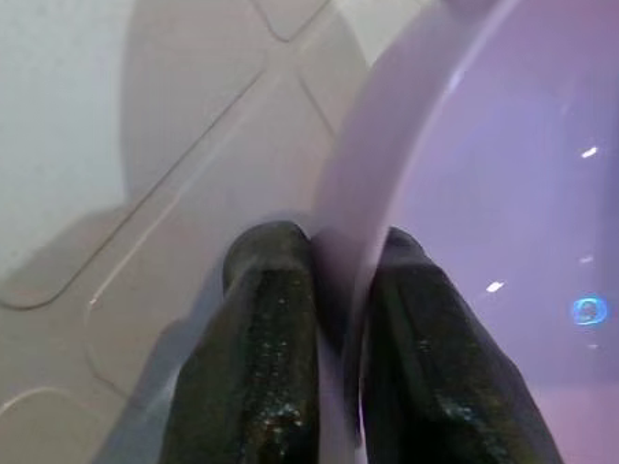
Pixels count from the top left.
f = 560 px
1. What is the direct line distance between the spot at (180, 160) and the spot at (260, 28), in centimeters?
5.5 centimeters
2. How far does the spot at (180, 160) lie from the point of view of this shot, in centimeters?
11.8 centimeters
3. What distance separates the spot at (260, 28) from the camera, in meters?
0.151 meters
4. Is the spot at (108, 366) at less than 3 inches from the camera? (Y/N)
N
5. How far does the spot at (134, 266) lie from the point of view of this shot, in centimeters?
10.5 centimeters
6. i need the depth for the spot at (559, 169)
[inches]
6.0 inches
